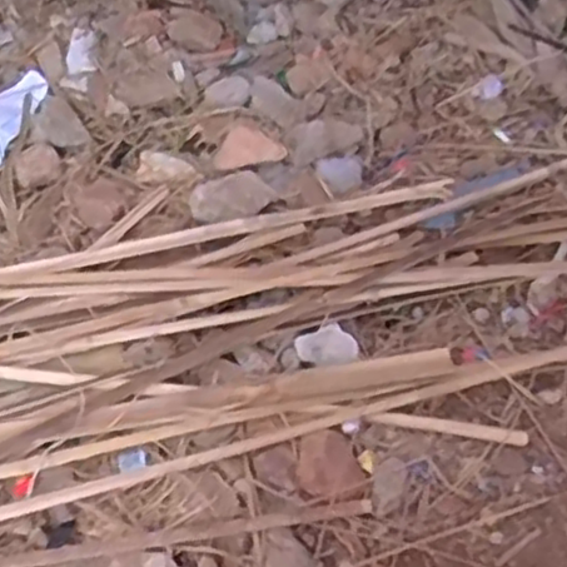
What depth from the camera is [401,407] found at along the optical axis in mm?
909

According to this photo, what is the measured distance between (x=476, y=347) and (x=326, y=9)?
57.1cm

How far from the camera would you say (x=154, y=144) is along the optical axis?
1.150 metres

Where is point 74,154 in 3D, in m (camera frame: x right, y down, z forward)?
(-0.278, -0.172, 1.124)

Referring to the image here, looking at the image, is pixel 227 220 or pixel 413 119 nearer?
pixel 227 220

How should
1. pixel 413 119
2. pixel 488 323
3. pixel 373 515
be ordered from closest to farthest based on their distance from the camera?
pixel 373 515 → pixel 488 323 → pixel 413 119

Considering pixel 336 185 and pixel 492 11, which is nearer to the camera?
pixel 336 185

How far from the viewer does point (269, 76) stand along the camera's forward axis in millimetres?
1186

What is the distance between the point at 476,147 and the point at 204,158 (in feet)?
1.169

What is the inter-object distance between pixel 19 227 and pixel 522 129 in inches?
26.29

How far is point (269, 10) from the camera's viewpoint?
1.257m

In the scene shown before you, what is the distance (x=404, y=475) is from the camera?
872mm

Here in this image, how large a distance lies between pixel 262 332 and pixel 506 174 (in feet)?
1.343

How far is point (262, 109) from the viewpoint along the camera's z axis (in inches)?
45.16

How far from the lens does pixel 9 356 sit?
0.897 metres

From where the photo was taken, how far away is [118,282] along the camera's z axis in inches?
38.55

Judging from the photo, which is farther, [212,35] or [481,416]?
[212,35]

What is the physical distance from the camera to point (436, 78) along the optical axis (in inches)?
46.78

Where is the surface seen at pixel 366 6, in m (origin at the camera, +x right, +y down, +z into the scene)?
(0.122, -0.412, 1.282)

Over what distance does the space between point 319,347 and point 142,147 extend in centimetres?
39.9

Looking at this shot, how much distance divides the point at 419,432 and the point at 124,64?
682 mm

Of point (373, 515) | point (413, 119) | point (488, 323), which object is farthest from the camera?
point (413, 119)

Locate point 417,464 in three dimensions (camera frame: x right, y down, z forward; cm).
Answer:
(13.2, 18.0, 88.0)
